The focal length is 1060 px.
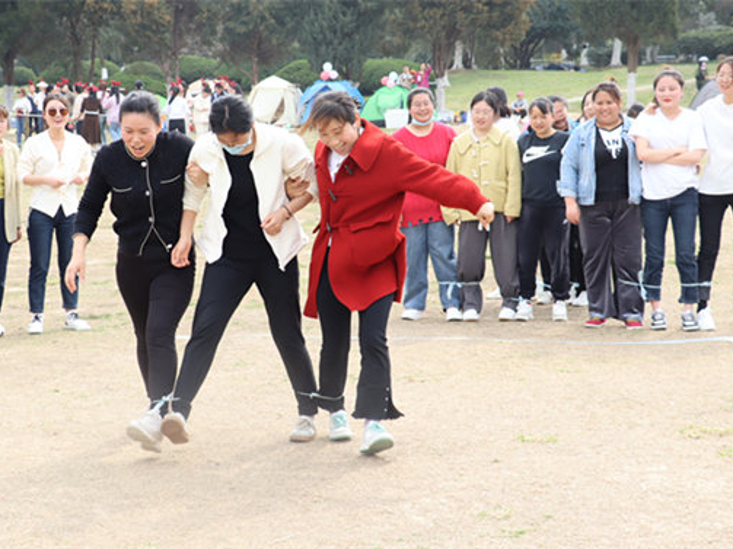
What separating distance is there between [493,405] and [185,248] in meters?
2.15

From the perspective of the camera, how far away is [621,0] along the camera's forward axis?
4803cm

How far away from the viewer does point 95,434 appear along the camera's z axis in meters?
5.95

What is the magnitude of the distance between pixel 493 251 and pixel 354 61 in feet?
175

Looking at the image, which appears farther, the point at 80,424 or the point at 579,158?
the point at 579,158

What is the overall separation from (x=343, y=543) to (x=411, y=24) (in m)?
55.0

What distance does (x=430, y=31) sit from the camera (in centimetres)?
5602

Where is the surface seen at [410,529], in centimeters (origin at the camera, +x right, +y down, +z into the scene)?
(18, 105, 437)

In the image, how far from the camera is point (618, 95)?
28.0 ft

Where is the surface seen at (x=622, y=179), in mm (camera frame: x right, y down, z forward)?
(2057, -760, 8520)

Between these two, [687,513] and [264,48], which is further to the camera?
[264,48]

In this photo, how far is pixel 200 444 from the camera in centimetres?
573

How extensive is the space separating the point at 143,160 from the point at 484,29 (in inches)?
2152

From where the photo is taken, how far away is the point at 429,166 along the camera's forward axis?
540 centimetres

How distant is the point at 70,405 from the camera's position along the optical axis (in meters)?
6.57

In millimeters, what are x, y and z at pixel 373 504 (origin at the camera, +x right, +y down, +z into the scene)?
(32, 1021, 4696)

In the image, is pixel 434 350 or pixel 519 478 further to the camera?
pixel 434 350

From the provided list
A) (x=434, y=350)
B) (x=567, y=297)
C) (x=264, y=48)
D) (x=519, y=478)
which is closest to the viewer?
(x=519, y=478)

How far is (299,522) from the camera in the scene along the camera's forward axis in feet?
14.8

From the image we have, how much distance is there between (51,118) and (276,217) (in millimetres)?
3848

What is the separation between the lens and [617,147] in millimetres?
8488

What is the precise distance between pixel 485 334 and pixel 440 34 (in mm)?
49232

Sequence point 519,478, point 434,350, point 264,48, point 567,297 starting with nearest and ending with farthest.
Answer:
1. point 519,478
2. point 434,350
3. point 567,297
4. point 264,48
